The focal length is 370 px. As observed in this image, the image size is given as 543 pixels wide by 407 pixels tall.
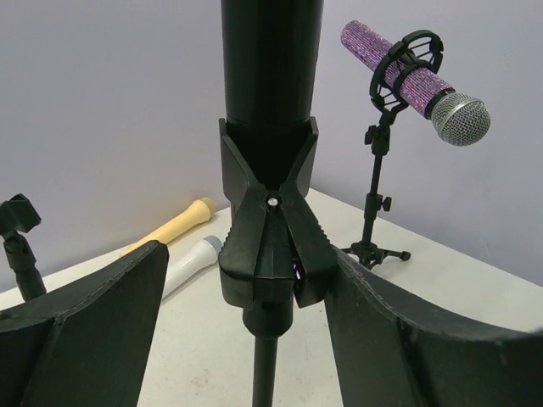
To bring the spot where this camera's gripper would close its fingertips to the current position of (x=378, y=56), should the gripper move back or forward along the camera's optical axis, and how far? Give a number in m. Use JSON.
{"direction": "forward", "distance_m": 0.309}

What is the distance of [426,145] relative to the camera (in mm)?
739

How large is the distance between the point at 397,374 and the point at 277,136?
4.27 inches

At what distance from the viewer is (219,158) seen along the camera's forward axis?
0.795 metres

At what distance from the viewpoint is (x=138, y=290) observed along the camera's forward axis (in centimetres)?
11.4

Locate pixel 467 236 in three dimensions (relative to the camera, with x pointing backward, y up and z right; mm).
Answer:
(-730, -64, 381)

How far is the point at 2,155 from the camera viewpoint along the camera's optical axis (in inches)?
20.64

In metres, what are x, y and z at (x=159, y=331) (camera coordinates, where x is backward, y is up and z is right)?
(-0.514, -0.182, -0.160)

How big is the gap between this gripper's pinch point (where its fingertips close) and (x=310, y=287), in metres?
0.042

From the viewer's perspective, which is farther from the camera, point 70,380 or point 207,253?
point 207,253

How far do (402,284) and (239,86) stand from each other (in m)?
0.548

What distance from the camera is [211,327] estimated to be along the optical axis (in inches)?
20.59

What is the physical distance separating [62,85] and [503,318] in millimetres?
747

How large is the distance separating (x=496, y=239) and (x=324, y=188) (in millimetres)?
413

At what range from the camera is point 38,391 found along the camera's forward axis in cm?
6.3

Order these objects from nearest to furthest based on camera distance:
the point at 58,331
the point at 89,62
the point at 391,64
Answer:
the point at 58,331 → the point at 391,64 → the point at 89,62

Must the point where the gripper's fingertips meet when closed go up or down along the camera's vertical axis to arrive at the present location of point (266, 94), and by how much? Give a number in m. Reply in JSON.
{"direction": "up", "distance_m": 0.063}

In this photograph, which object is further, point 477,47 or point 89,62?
point 477,47

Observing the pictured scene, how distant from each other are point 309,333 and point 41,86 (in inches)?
20.99

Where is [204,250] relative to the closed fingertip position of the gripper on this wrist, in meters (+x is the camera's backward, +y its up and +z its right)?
(-0.476, -0.062, -0.104)

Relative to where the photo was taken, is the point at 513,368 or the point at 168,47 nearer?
the point at 513,368

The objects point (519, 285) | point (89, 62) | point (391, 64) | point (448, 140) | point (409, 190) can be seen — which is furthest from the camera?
point (409, 190)

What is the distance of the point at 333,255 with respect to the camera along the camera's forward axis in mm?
122

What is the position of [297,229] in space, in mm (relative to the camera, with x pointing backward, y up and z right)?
(-122, -9, 8)

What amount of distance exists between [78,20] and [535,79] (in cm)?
69.9

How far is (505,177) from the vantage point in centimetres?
65.1

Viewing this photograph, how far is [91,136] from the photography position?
60.0 centimetres
